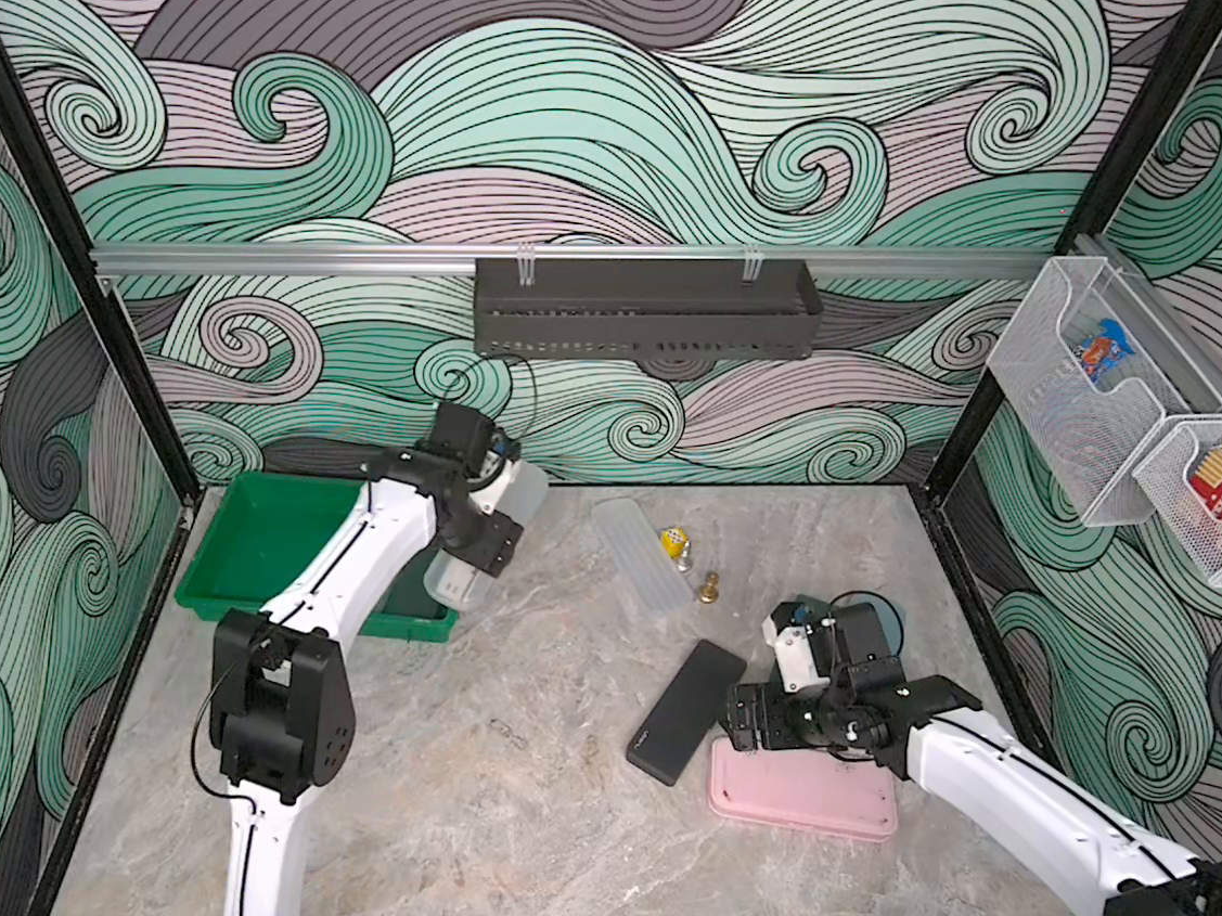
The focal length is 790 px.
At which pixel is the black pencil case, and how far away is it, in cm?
(665, 746), 92.6 cm
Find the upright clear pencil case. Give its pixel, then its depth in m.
(639, 552), 1.136 m
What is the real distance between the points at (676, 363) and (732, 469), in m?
0.23
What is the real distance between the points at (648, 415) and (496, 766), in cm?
57.0
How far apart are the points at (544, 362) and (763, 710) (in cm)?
58.1
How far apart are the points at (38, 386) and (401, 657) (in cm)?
53.3
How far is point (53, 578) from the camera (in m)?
0.93
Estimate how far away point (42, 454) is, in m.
0.91
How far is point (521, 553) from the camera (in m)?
1.16
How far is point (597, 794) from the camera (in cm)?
91.7
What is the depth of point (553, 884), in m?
0.85
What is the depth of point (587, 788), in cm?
92.4
